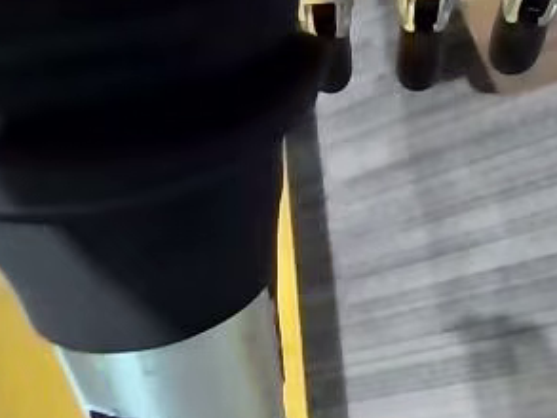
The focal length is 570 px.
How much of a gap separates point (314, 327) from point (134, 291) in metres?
0.664

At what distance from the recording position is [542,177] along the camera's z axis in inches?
23.67

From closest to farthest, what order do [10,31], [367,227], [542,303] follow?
[10,31] → [542,303] → [367,227]

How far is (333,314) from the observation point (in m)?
0.693

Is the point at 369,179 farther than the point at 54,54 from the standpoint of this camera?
Yes

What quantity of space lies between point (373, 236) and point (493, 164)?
0.164 meters

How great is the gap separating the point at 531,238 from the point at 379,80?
0.295 metres

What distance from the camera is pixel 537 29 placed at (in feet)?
0.497

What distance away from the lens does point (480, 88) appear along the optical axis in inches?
26.46

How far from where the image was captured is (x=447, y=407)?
1.924 feet

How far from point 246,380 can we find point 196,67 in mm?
35

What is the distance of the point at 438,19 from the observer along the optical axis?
0.565 feet

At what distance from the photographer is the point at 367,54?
779 mm

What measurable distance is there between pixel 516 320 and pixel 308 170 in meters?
0.332

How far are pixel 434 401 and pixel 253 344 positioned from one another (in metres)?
0.587

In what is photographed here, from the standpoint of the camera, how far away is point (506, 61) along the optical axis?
173mm

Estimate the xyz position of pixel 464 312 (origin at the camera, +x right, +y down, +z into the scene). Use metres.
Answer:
(0.202, 0.111, 0.605)

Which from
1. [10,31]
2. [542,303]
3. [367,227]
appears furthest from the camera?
[367,227]

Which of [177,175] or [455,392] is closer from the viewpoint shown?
[177,175]

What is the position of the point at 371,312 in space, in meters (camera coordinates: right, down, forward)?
(0.110, 0.121, 0.665)

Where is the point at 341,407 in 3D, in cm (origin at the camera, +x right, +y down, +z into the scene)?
(7.3, 22.6, 65.1)

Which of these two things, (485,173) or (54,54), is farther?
(485,173)

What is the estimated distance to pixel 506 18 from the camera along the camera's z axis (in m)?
0.151
